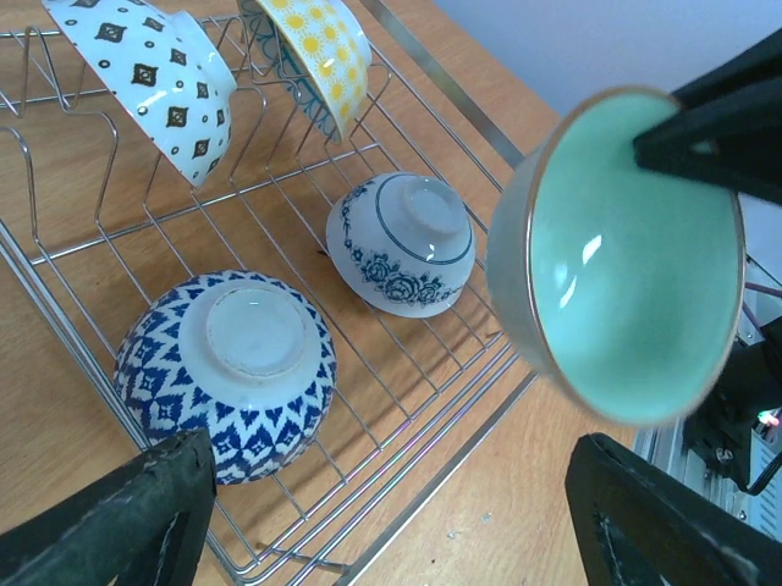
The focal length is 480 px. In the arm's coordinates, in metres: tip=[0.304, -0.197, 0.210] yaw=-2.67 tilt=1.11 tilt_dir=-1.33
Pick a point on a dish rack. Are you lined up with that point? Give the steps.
Dish rack: pixel (93, 261)
Where the gripper would land, going straight down: (227, 553)
Error right in the picture: about -0.112 m
Error up in the picture: about 0.149 m
Picture right, in the arm's axes = (cos(yaw), sin(yaw)) = (cos(-2.67), sin(-2.67)) = (-0.891, -0.454)
Picture up, in the arm's axes = (-sin(yaw), cos(yaw)) = (0.454, -0.891)
Move = error right * picture right + error up * picture up = -0.112 * (-0.891, -0.454) + 0.149 * (0.454, -0.891) = (0.167, -0.082) m
New position = tip + move = (0.304, -0.197) + (0.167, -0.082) = (0.471, -0.279) m
Distance to move = sqrt(0.167^2 + (-0.082)^2) = 0.186 m
Lined up (within 0.02 m)? 0.186 >= 0.02, so no
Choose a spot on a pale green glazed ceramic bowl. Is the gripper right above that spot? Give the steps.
Pale green glazed ceramic bowl: pixel (615, 259)
Where the gripper would land, going straight down: (227, 553)
Error right in the picture: about 0.117 m
Error up in the picture: about 0.106 m
Picture right, in the arm's axes = (cos(yaw), sin(yaw)) = (cos(-2.67), sin(-2.67)) = (-0.891, -0.454)
Picture up, in the arm's axes = (-sin(yaw), cos(yaw)) = (0.454, -0.891)
Move = error right * picture right + error up * picture up = 0.117 * (-0.891, -0.454) + 0.106 * (0.454, -0.891) = (-0.056, -0.148) m
New position = tip + move = (0.304, -0.197) + (-0.056, -0.148) = (0.248, -0.345) m
Distance to move = sqrt((-0.056)^2 + (-0.148)^2) = 0.158 m
Lined up (within 0.02 m)? 0.158 >= 0.02, so no
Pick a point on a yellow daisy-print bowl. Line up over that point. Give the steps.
Yellow daisy-print bowl: pixel (324, 43)
Where the gripper would land, going straight down: (227, 553)
Error right in the picture: about -0.016 m (measured parallel to the ground, though from here the point appears right of the landing spot)
Error up in the picture: about 0.274 m
Picture right, in the arm's axes = (cos(yaw), sin(yaw)) = (cos(-2.67), sin(-2.67)) = (-0.891, -0.454)
Picture up, in the arm's axes = (-sin(yaw), cos(yaw)) = (0.454, -0.891)
Move = error right * picture right + error up * picture up = -0.016 * (-0.891, -0.454) + 0.274 * (0.454, -0.891) = (0.139, -0.237) m
New position = tip + move = (0.304, -0.197) + (0.139, -0.237) = (0.443, -0.434) m
Distance to move = sqrt(0.139^2 + (-0.237)^2) = 0.275 m
Lined up already (within 0.02 m)? 0.275 >= 0.02, so no
